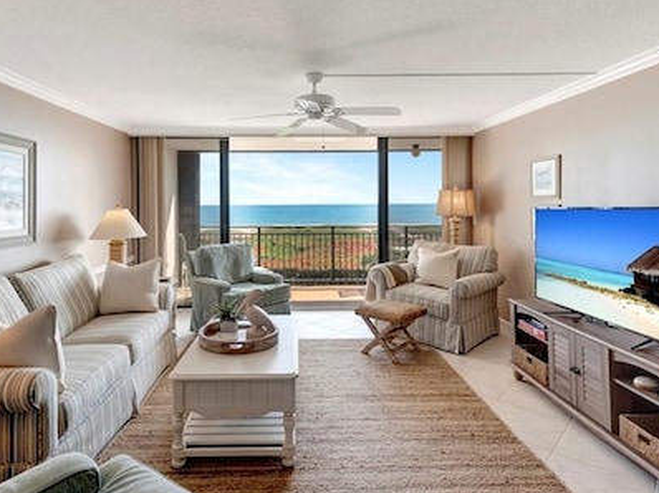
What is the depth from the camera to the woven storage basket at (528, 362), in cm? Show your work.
Edges: (512, 351), (548, 375)
True size across the line of sight: about 32.0 cm
Size in the image = sqrt((548 - 512)^2 + (375 - 351)^2) = 43 px
Focal length: about 440 px
Depth = focal length * true size / size in the image = 440 * 32.0 / 43 = 327.4 cm
